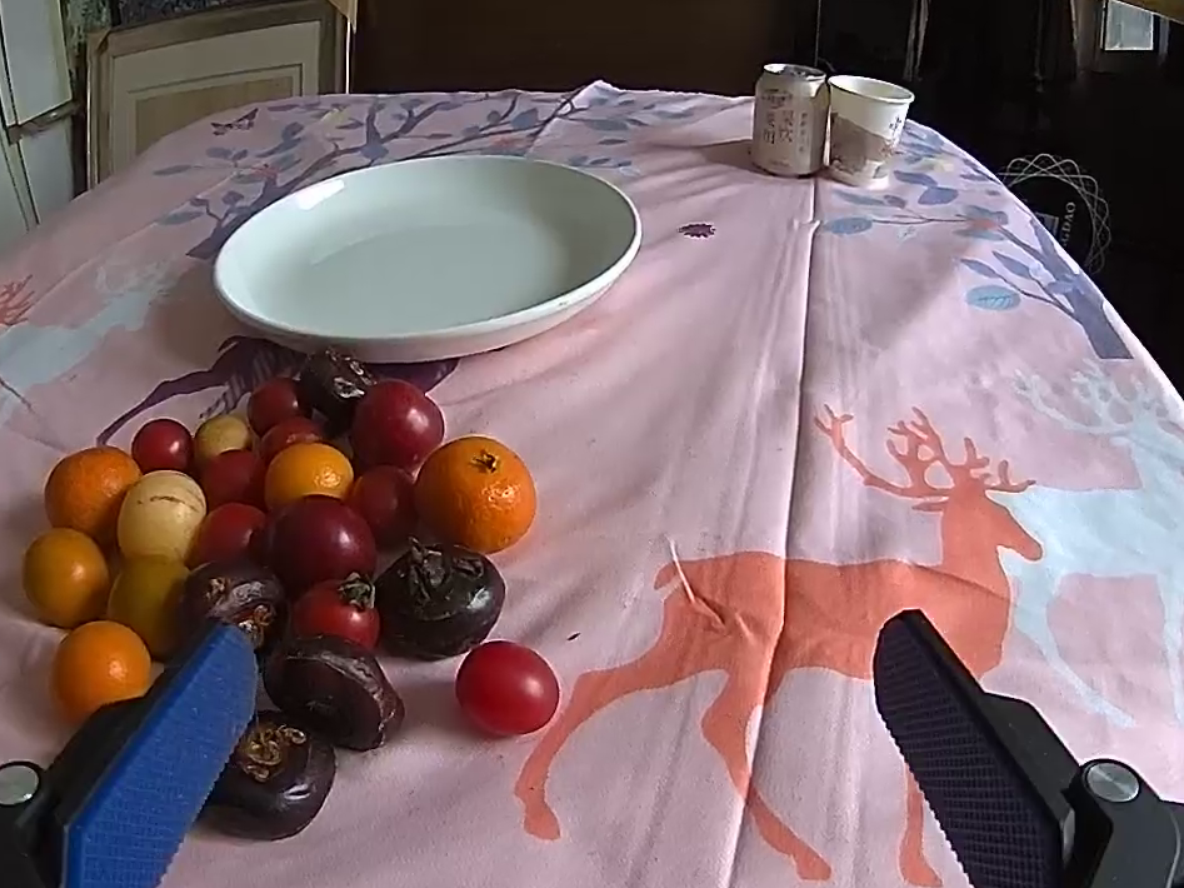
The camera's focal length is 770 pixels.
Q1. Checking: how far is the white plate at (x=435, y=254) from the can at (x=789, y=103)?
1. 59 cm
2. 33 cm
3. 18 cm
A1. 2

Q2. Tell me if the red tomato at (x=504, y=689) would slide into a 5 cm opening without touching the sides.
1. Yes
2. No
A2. 1

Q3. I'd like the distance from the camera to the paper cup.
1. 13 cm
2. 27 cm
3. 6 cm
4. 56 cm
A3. 4

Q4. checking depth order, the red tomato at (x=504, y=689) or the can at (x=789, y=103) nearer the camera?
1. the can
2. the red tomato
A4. 2

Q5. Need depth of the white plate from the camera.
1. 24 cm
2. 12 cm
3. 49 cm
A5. 3

